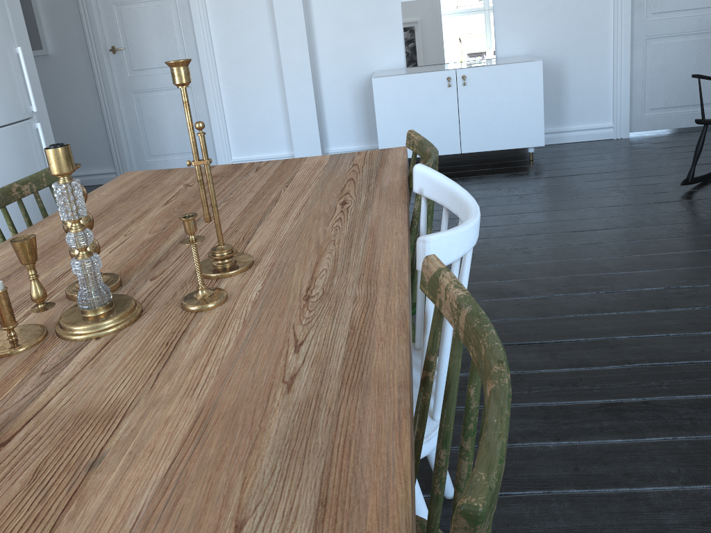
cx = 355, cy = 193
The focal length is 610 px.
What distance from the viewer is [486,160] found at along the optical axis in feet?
15.4

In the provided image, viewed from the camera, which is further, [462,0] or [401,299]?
[462,0]

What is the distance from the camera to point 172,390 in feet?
2.66

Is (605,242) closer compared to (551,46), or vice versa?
(605,242)

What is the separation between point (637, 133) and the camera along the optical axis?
5.01 meters

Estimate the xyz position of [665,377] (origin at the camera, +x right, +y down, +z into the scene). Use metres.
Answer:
(0.95, 0.56, 1.88)

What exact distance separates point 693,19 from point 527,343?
146 inches

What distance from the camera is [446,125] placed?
14.6ft

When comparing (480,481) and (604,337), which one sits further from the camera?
(604,337)

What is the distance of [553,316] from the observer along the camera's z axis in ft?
7.57

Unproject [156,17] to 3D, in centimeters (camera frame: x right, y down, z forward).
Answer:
(-163, -144, 500)

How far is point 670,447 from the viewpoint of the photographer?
5.21 feet

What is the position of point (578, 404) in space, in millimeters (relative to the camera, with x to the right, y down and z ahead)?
(656, 620, 1798)

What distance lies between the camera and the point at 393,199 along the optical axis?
152cm

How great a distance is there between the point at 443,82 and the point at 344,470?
394cm

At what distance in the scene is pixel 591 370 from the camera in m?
1.95

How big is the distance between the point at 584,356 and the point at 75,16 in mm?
4696

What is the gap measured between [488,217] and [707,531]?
220cm

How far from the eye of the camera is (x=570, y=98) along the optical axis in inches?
192

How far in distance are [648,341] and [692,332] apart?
0.16 meters

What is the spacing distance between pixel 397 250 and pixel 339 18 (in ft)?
13.0

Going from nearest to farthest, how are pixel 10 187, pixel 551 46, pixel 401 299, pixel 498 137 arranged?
pixel 401 299 → pixel 10 187 → pixel 498 137 → pixel 551 46

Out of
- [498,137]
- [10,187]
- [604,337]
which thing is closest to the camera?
[10,187]
